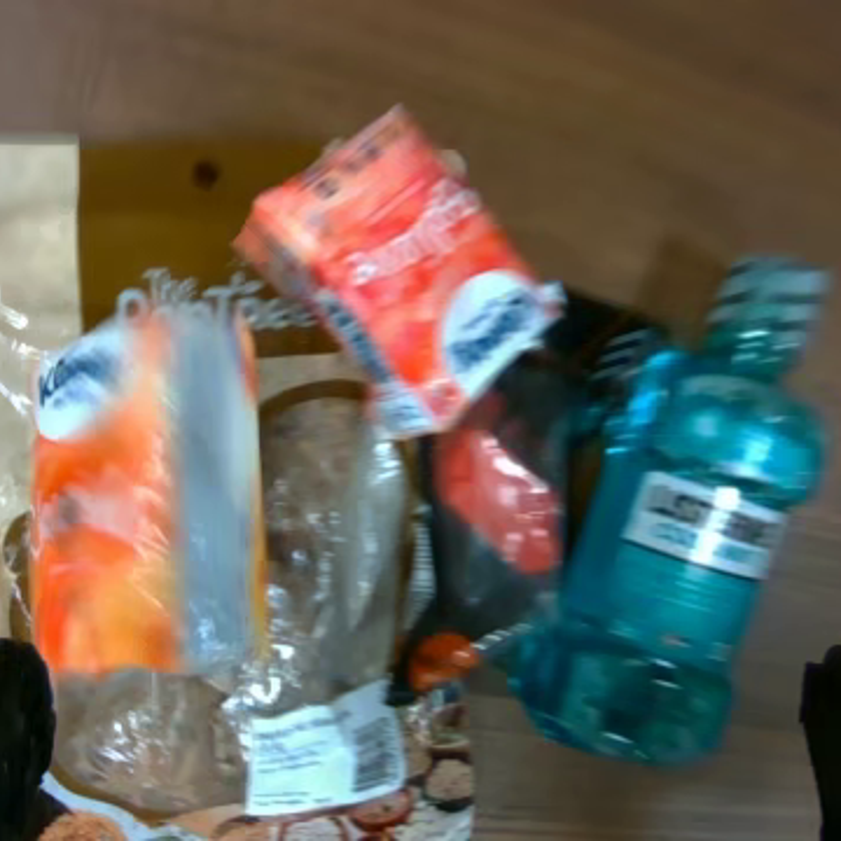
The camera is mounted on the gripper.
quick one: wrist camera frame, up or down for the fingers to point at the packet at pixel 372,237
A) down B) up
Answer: B
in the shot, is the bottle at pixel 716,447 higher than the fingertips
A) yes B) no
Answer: A
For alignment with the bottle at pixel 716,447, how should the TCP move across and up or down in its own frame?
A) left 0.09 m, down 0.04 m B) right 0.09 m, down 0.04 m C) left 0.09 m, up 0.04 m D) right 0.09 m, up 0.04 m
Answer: B
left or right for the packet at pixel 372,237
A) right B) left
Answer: B
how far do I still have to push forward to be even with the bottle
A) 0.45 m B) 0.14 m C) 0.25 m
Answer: B
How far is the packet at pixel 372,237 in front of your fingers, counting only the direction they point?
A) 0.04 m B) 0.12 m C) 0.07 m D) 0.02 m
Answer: B
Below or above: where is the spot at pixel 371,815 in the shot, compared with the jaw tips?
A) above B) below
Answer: B
